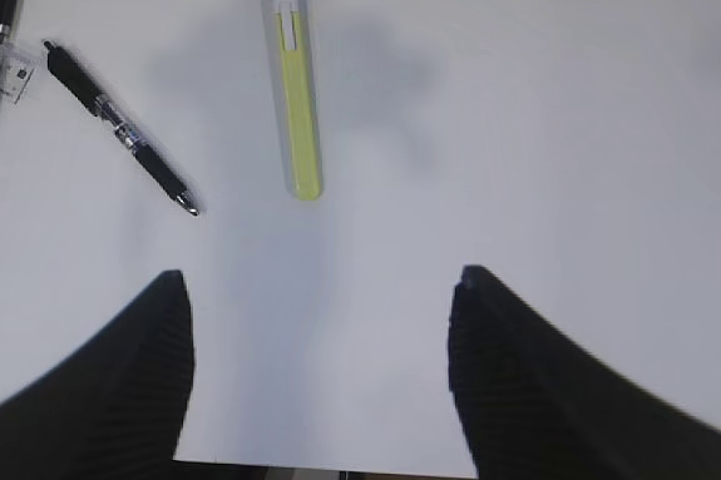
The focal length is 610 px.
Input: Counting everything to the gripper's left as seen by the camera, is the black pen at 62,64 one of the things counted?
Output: Yes.
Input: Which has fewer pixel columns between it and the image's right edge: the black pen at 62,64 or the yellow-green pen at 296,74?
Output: The yellow-green pen.
